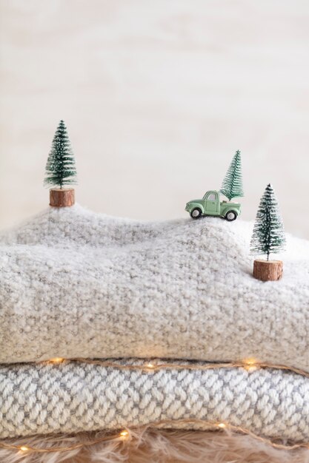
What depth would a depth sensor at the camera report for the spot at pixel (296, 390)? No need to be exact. The spot at pixel (296, 390) has a depth from the camera of 66 cm.
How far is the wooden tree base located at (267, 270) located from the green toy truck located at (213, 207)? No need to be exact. The Euclidean distance from the wooden tree base located at (267, 270) to the green toy truck located at (213, 207) measures 9 cm.
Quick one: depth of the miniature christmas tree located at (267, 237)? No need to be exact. In this image, the depth of the miniature christmas tree located at (267, 237) is roughly 70 cm.
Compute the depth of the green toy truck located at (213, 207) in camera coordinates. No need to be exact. From the viewpoint of this photo, the green toy truck located at (213, 207) is 74 cm away.
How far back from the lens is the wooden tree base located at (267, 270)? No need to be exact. The estimated depth of the wooden tree base located at (267, 270) from the camera is 68 cm.
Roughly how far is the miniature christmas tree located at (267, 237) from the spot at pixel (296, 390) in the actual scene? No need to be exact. The vector from the miniature christmas tree located at (267, 237) to the spot at pixel (296, 390) has a length of 12 cm.
